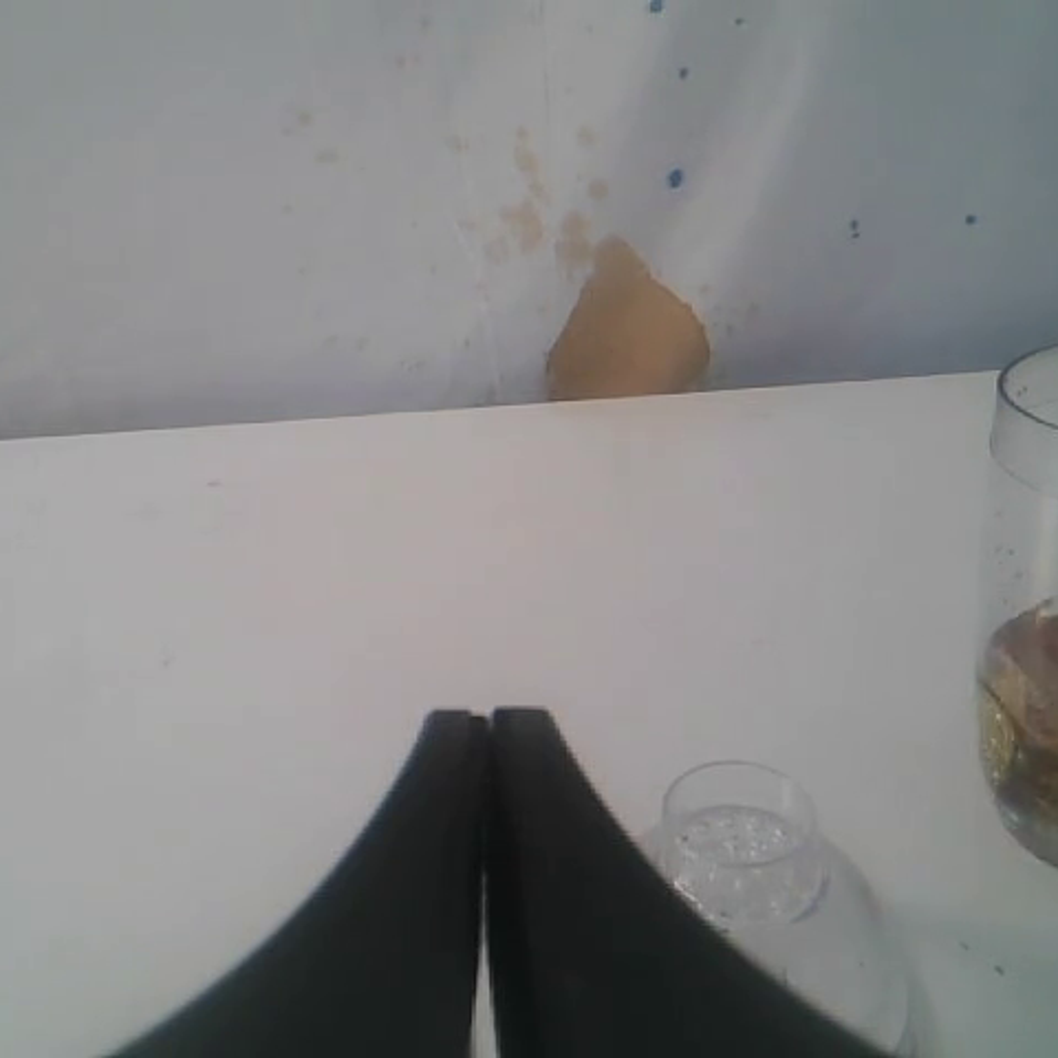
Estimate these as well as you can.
The width across the tan stain works out to eighty-one millimetres.
The direct distance between the cap at pixel column 763, row 871 and the tan stain at pixel column 627, row 331 works out to four hundred fifty-one millimetres.
